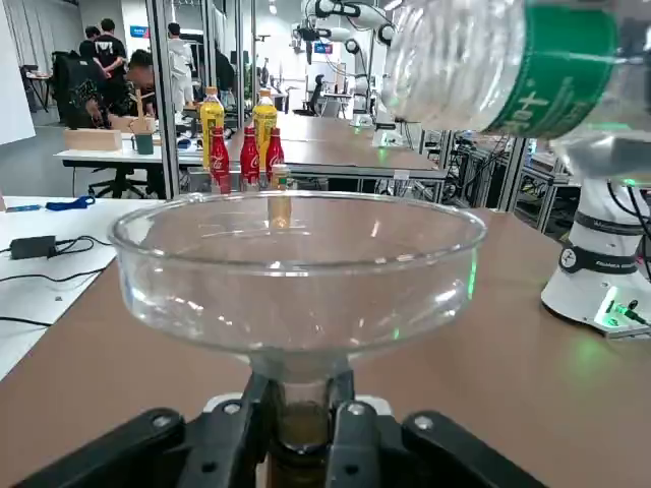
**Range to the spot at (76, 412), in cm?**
I'd say 50.8 cm.

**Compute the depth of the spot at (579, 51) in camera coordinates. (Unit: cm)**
I'd say 16.2 cm.

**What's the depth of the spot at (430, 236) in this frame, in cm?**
That's 17.0 cm.

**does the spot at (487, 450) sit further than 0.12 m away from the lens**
no

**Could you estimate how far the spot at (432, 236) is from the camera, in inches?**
It's roughly 6.6 in from the lens.

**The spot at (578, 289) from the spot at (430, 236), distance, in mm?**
That's roughly 740 mm.

